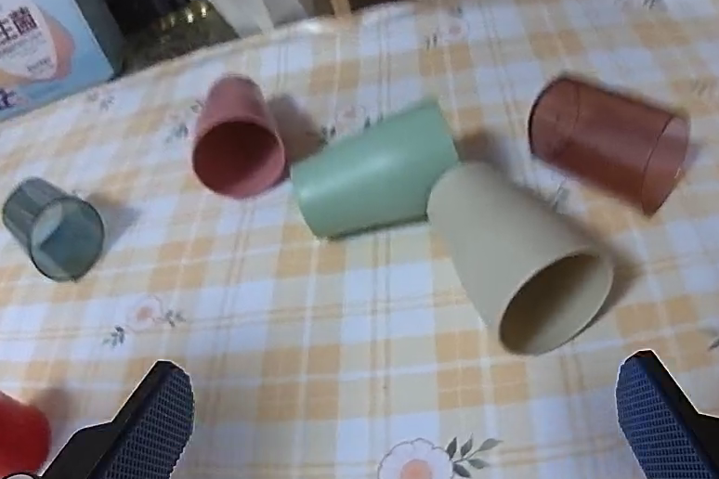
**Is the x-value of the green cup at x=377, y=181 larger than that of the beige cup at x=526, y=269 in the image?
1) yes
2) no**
2

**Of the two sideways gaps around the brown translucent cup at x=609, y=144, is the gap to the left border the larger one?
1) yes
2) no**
1

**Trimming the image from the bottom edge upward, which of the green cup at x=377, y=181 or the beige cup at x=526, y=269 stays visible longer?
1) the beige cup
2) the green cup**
2

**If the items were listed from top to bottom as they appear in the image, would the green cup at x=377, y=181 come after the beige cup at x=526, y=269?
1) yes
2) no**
2

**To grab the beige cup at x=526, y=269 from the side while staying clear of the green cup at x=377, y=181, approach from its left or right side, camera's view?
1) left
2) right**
2

